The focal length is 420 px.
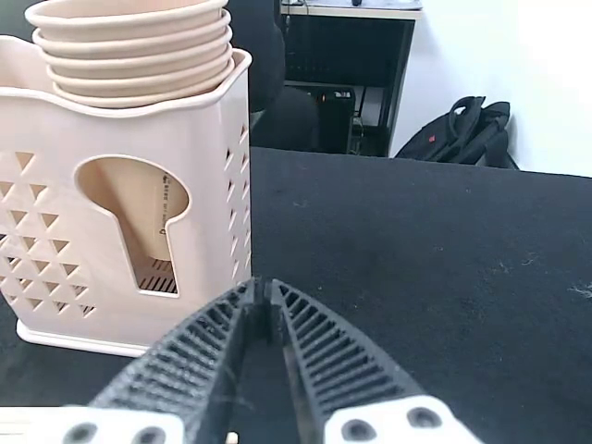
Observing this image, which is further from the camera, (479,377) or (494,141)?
(494,141)

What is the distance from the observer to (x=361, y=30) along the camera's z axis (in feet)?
5.11

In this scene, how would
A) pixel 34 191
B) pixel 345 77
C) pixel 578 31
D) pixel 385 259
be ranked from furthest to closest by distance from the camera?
pixel 345 77
pixel 578 31
pixel 385 259
pixel 34 191

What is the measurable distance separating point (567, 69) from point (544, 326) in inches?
44.51

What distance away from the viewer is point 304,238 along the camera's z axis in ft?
1.11

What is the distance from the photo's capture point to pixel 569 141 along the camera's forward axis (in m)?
1.10

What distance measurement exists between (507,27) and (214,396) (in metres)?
1.68

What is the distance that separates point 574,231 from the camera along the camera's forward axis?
349mm

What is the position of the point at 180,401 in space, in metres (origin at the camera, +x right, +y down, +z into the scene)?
(-0.022, 0.036, 0.083)

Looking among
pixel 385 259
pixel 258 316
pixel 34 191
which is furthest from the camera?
pixel 385 259

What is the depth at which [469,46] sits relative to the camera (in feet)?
5.25

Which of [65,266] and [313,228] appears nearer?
[65,266]

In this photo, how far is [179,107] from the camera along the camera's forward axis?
0.16m

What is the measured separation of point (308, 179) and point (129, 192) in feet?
0.79

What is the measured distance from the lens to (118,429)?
73mm

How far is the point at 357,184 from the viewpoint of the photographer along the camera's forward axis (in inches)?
16.09

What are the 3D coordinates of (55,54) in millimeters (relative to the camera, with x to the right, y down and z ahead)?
(-84, -59, 152)

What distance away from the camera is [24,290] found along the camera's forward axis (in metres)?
0.23

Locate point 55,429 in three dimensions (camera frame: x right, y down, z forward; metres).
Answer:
(-0.040, 0.036, 0.072)

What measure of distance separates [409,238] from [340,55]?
1.43 metres

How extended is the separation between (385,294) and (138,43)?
21.3cm

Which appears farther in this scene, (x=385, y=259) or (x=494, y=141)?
(x=494, y=141)

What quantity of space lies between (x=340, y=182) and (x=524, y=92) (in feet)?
3.91
